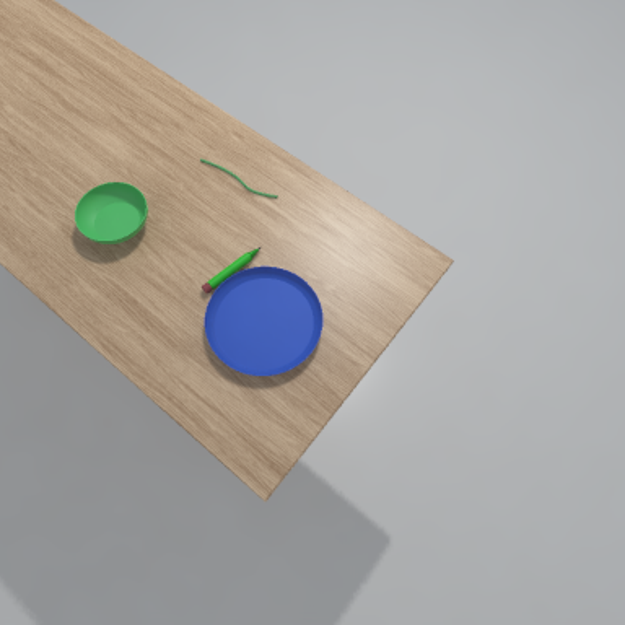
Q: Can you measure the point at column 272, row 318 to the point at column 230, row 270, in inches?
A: 5
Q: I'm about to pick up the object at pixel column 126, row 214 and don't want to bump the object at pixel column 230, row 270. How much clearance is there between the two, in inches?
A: 7
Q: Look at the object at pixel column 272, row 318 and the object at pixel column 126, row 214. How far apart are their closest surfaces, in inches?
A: 8
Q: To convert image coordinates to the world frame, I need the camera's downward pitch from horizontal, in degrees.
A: 67
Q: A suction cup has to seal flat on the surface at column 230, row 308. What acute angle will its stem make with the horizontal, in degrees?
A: 90
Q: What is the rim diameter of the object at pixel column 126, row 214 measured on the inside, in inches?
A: 5
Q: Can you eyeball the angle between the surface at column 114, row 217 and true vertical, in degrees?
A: 90
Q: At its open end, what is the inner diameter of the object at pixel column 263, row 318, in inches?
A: 8
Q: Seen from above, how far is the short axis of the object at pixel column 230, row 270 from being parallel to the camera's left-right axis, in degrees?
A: 42
